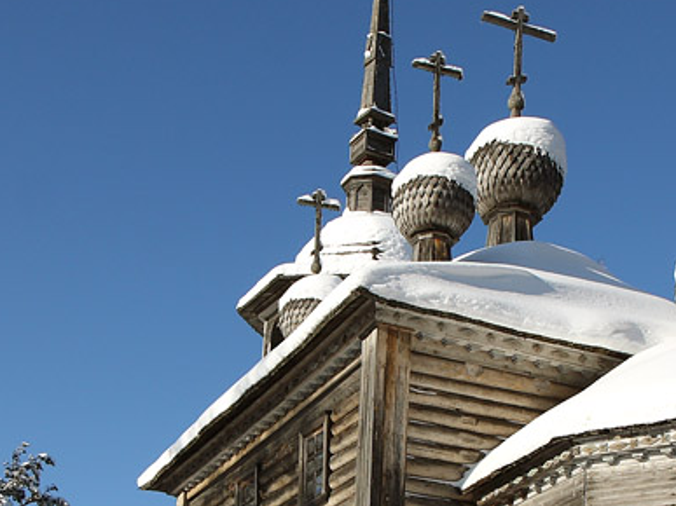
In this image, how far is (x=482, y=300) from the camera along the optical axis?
15.6 metres

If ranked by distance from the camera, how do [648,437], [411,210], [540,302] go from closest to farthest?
[648,437] < [540,302] < [411,210]

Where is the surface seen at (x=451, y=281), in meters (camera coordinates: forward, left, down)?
(15.69, -1.32, 0.34)

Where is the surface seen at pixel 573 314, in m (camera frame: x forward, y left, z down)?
(16.36, -2.86, 0.75)

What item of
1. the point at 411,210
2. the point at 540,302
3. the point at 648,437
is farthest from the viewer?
the point at 411,210

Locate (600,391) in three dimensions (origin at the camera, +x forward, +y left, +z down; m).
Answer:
(14.13, -2.76, 1.46)

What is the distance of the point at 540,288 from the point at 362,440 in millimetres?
3184

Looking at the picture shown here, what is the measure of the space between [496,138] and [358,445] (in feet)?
23.5

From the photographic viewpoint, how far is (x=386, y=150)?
105 ft

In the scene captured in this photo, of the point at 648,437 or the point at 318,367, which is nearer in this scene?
the point at 648,437

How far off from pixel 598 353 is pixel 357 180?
15.4 meters

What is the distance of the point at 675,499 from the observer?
1311 centimetres

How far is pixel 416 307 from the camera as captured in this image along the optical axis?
49.8 ft

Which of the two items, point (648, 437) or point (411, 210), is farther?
point (411, 210)

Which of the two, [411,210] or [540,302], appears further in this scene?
[411,210]

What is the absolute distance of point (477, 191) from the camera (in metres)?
20.9

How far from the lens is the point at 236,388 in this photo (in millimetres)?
19230

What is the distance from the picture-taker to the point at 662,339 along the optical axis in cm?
1683

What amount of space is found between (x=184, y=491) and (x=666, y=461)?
11588 millimetres

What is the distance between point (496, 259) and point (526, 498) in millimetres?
5348

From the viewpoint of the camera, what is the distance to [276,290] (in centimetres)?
3067

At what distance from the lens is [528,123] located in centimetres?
2112

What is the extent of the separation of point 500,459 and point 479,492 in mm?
724
